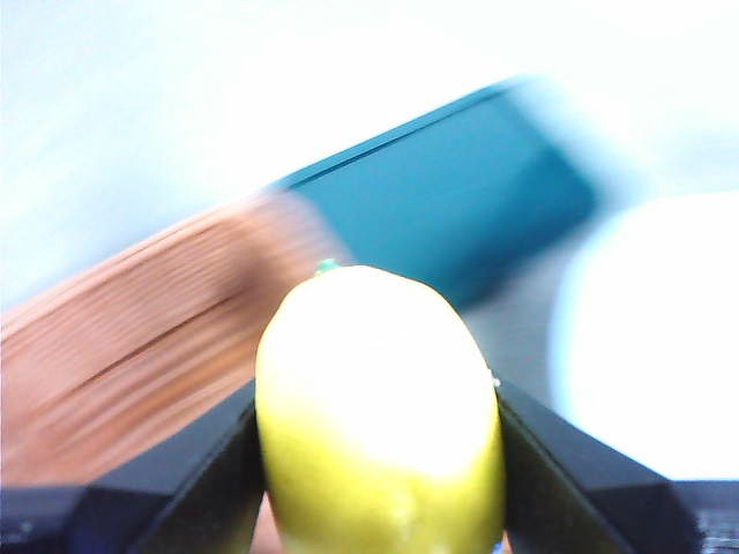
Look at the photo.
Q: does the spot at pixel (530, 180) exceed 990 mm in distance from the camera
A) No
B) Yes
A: A
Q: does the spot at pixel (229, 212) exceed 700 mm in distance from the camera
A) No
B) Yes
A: A
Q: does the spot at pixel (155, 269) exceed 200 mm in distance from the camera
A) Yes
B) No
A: A
